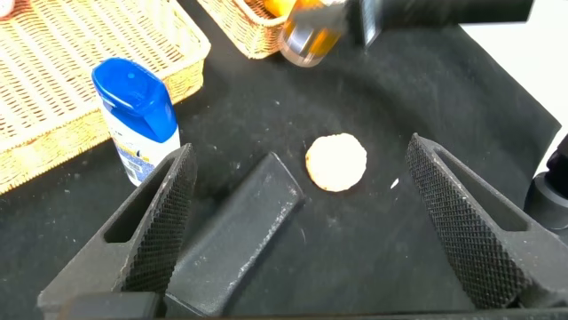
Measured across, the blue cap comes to 36 millimetres.
